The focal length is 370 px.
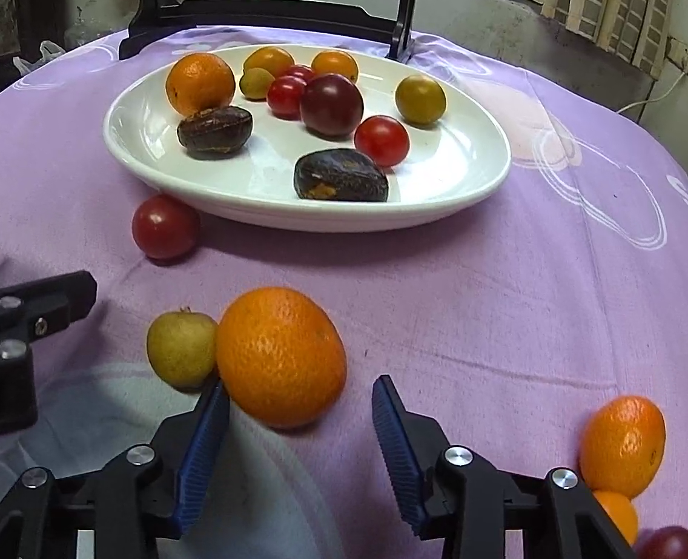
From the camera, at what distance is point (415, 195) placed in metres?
0.198

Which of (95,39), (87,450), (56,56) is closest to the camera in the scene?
(87,450)

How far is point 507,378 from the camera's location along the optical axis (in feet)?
0.470

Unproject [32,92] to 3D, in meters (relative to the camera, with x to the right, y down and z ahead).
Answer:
(-0.342, -0.220, 0.270)

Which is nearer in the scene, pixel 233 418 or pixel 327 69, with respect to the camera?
pixel 233 418

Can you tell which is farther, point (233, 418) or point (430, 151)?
point (430, 151)

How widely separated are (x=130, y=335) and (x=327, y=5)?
0.414m

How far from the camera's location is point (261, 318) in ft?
0.350

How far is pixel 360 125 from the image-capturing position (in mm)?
203

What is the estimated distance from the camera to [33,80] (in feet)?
0.949

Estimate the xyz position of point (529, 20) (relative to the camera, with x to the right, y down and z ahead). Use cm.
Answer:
(50.9, -67.4, 71.3)

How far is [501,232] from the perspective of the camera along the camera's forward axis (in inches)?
7.95

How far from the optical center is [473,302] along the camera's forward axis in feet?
0.545

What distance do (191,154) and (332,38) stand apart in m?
0.314

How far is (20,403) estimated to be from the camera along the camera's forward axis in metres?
0.055

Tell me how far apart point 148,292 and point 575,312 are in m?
0.209

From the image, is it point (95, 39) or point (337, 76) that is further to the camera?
point (95, 39)

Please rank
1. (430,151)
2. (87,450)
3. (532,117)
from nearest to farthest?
(87,450), (430,151), (532,117)

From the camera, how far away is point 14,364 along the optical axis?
0.172 feet

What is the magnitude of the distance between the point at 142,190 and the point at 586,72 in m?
1.098

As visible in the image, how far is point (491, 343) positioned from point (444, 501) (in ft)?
0.323

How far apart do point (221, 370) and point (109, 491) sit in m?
0.054

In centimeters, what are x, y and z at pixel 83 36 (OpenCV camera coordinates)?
(-98.3, -98.2, 96.2)
